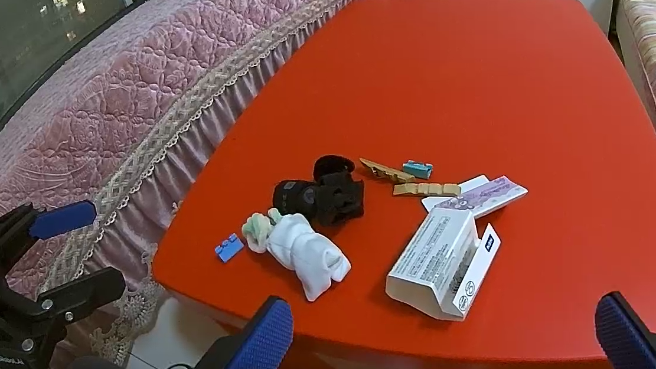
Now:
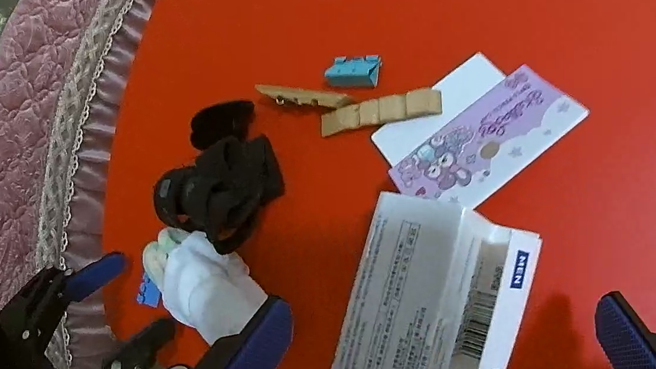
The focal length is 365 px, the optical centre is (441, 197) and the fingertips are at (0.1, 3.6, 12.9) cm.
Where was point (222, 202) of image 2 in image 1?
[340, 197]
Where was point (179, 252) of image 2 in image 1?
[294, 217]
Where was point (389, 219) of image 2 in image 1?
[435, 216]
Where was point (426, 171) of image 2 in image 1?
[453, 205]
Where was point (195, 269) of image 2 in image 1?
[304, 227]
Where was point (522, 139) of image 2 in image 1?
[497, 197]
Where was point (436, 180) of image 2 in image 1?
[457, 207]
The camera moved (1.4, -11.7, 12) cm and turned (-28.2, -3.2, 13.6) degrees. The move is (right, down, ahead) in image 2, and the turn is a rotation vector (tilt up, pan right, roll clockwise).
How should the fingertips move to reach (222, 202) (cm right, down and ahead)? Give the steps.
In image 1: (340, 197)
Lens distortion: large, but it has little effect on this depth
With the camera's turn undone = (340, 197) rotated by (28.2, 3.2, -13.6) degrees = (332, 30)
Shift in y = 30 - 202 = -172 px
Pixels from centre = 30 - 197 = -167 px
Depth = (focal length × move down - pixels from centre × move ahead) / shift = (365 × (-11.7) - (-167) × 12) / (-172) = (-4270.5 - (-2004)) / (-172) = -2266.5 / (-172) = 13.2 cm
Right of the camera ≈ -9.1 cm
Down from the camera ≈ 0.2 cm
Offset = (right, down, depth) - fingertips = (-9.1, 0.2, 13.2) - (0.1, 3.6, 12.9) = (-9.2, -3.4, 0.3) cm
Between the fingers? no
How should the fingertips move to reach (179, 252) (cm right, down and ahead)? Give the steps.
In image 1: (294, 217)
Lens distortion: large, but it has little effect on this depth
With the camera's turn undone = (294, 217) rotated by (28.2, 3.2, -13.6) degrees = (294, 66)
Shift in y = 66 - 252 = -186 px
Pixels from centre = 66 - 197 = -131 px
Depth = (focal length × move down - pixels from centre × move ahead) / shift = (365 × (-11.7) - (-131) × 12) / (-186) = (-4270.5 - (-1572)) / (-186) = -2698.5 / (-186) = 14.5 cm
Right of the camera ≈ -13.0 cm
Down from the camera ≈ 2.8 cm
Offset = (right, down, depth) - fingertips = (-13.0, 2.8, 14.5) - (0.1, 3.6, 12.9) = (-13.1, -0.8, 1.6) cm
Between the fingers? no
